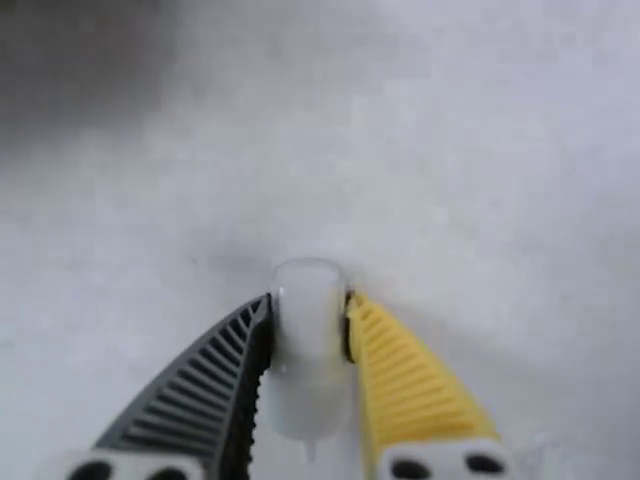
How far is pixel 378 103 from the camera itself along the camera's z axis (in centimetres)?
11.4

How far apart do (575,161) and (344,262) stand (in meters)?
0.067

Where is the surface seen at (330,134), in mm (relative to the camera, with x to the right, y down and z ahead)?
(3, -28, 118)

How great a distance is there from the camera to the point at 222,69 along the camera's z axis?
11.4 centimetres

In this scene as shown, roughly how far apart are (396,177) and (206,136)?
5.3 cm

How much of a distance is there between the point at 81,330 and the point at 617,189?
0.561 feet

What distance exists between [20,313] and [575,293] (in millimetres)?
180

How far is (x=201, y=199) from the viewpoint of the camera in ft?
0.432

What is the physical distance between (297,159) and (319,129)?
0.033 feet

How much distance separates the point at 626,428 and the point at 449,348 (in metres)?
0.066

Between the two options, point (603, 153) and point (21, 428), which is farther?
point (21, 428)

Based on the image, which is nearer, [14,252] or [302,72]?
[302,72]

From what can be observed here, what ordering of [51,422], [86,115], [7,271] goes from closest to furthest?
[86,115]
[7,271]
[51,422]

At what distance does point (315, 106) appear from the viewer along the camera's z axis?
115mm

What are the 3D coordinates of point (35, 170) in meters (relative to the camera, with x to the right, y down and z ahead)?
(-0.083, -0.020, 0.132)

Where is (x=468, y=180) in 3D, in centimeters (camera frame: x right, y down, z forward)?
(4.0, -1.6, 12.1)

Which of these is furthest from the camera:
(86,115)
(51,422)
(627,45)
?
(51,422)

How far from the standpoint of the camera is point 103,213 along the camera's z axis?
138 millimetres

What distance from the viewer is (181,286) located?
14.4cm

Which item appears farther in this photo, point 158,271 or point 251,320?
point 158,271

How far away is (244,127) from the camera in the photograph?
120mm

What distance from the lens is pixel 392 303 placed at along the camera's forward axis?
140 mm

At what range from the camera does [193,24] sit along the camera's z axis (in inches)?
4.35
